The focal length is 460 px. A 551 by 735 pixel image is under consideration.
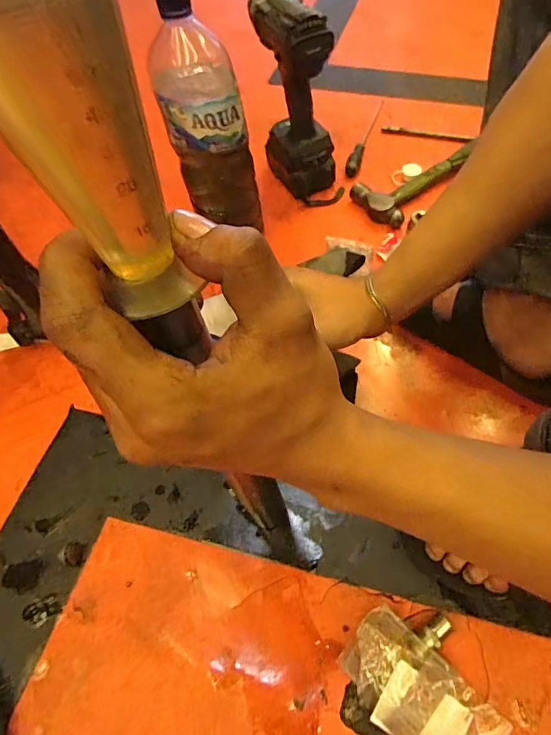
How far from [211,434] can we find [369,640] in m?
0.33

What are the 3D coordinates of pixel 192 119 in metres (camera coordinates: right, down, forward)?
(-0.086, -0.270, 0.497)

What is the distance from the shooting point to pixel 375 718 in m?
0.39

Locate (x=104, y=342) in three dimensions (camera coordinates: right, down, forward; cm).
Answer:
(-5.1, -0.8, 14.9)

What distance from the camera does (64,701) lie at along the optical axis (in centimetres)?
43.8

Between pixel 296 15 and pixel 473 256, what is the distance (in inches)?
15.51

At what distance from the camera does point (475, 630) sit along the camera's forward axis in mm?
408

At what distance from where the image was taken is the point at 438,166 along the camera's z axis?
0.69m

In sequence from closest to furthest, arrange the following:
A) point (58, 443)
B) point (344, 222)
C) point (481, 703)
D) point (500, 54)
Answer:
point (481, 703)
point (500, 54)
point (58, 443)
point (344, 222)

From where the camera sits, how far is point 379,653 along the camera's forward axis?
1.297ft

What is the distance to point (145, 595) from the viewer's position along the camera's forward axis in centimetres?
47.3

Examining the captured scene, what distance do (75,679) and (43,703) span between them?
2.8 cm

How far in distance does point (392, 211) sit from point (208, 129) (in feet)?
0.98

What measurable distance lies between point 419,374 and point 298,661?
12.58 inches

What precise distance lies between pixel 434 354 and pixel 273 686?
0.38 metres

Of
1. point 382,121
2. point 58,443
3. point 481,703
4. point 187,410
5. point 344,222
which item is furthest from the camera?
point 382,121

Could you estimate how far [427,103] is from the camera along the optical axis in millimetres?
832

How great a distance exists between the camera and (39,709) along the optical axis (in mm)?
436

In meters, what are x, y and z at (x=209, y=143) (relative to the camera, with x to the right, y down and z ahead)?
(-0.072, -0.256, 0.521)

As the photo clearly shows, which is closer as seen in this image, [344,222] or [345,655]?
[345,655]

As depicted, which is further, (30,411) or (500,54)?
(30,411)

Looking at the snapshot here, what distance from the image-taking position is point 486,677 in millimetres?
389
